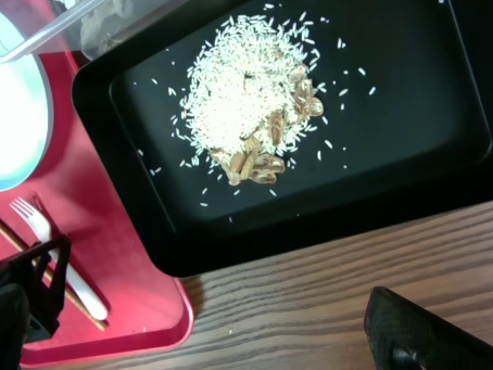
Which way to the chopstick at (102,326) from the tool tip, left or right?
left
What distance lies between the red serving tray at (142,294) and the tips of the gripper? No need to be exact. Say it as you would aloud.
twenty-nine centimetres
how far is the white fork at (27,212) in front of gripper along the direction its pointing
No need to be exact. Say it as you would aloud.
twenty-five centimetres
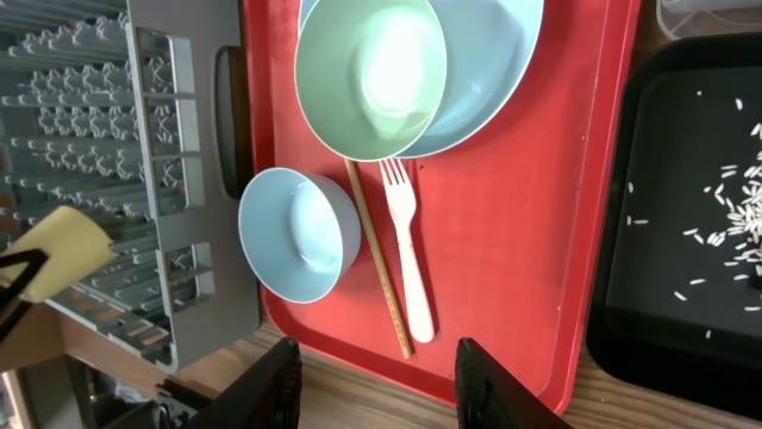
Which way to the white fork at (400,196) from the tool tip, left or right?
right
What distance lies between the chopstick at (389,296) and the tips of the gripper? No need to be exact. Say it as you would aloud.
twenty-five centimetres
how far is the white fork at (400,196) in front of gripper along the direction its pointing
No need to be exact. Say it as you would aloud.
twenty-two centimetres
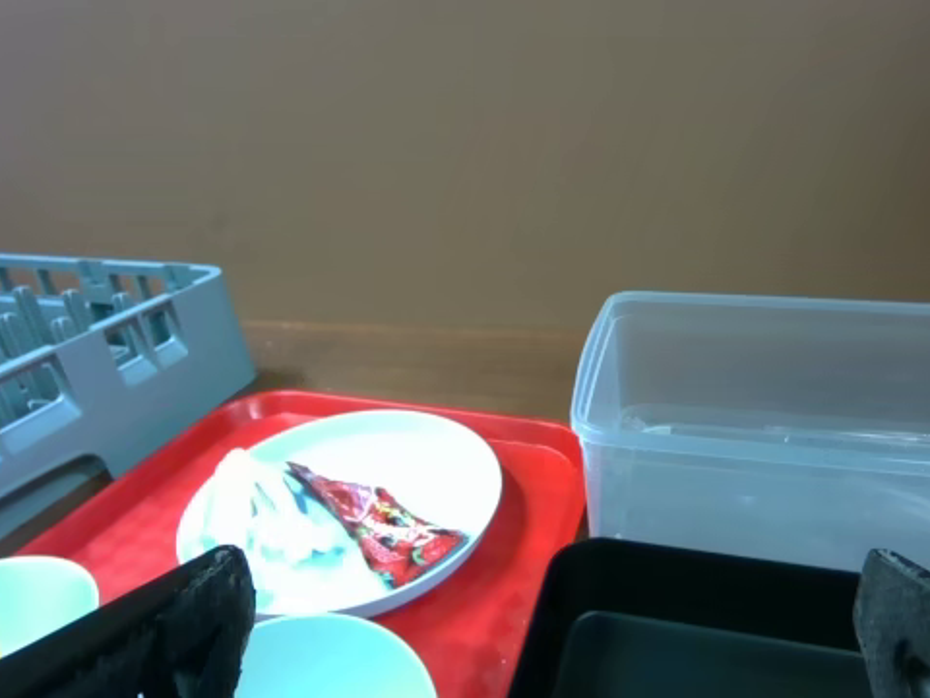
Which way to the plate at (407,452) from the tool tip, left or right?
left
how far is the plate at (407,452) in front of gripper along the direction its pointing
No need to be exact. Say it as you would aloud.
twenty-nine centimetres
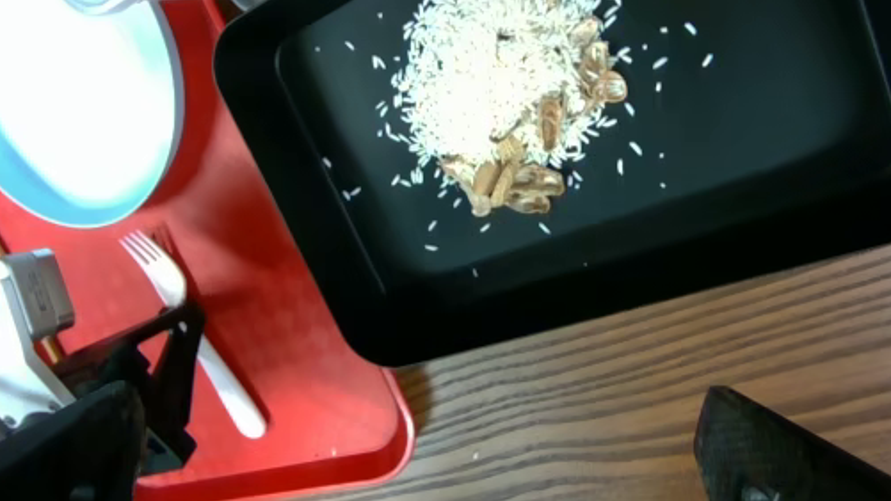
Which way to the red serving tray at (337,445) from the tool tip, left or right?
left
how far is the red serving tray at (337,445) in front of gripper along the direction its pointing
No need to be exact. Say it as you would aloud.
twenty centimetres
